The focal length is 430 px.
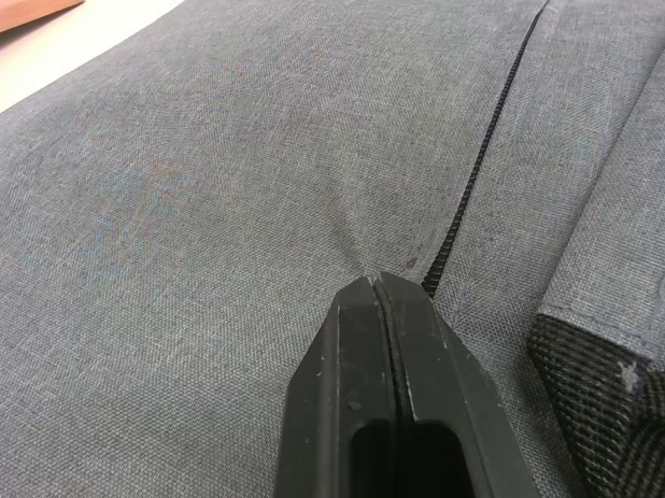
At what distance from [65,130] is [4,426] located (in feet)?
0.301

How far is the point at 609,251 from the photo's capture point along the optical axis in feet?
0.259

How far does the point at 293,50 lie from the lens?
141mm

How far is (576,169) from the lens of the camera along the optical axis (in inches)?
3.96

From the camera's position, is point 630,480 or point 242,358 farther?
point 242,358

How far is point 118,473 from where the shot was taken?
0.082 m

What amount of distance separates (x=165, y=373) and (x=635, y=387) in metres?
0.088

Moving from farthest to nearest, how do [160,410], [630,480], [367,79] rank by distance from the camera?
[367,79]
[160,410]
[630,480]

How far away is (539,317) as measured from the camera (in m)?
0.080

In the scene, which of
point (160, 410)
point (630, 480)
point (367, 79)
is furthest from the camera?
point (367, 79)

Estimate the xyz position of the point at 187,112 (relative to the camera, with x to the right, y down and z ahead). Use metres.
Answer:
(-0.044, -0.041, 0.128)

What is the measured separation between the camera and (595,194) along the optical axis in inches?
3.55

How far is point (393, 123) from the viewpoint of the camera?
11.6 centimetres

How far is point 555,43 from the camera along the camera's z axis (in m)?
0.127

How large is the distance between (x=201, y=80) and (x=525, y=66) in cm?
10.0

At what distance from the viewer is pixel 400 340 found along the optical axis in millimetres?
66

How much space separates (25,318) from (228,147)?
69mm

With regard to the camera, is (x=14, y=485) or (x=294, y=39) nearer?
(x=14, y=485)

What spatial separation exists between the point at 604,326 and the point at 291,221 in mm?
73

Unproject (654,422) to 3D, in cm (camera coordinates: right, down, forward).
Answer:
(4.9, 2.6, 6.2)

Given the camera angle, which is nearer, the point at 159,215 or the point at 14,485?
the point at 14,485

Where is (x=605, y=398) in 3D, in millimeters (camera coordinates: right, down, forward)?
(43, 24, 65)
